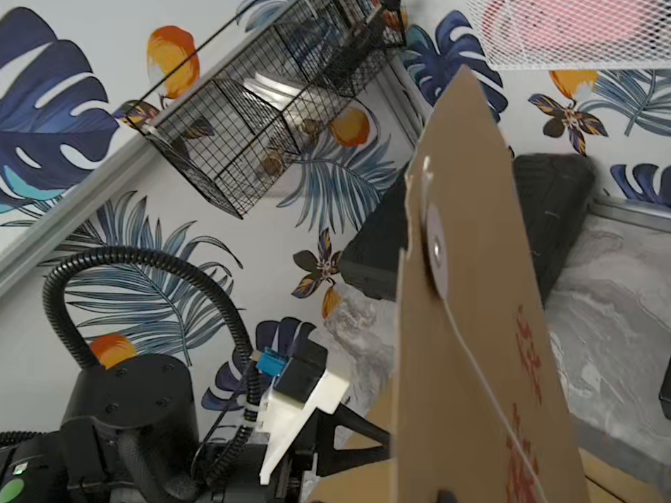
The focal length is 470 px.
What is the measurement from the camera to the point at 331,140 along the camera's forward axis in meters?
0.873

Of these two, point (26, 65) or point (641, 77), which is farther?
point (26, 65)

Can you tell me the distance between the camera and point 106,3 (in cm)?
66.7

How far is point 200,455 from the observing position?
0.362 m

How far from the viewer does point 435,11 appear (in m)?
0.691

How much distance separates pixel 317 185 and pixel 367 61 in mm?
239

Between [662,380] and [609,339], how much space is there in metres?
0.076

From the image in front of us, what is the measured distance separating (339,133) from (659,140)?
0.528 metres

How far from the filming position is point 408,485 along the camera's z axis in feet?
0.251

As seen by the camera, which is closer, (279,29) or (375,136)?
(279,29)

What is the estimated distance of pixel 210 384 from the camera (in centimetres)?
86.5

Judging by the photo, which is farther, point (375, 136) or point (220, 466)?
point (375, 136)

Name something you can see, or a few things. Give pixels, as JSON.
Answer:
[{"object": "button", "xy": [438, 250]}]

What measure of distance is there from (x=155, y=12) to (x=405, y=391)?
732 mm

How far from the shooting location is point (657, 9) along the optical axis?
1.008 feet

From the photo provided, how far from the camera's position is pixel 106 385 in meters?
0.338

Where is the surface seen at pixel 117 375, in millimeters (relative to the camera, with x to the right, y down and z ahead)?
(-136, 75, 345)

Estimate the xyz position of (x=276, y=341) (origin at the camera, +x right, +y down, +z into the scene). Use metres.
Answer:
(-0.097, 0.155, 0.913)
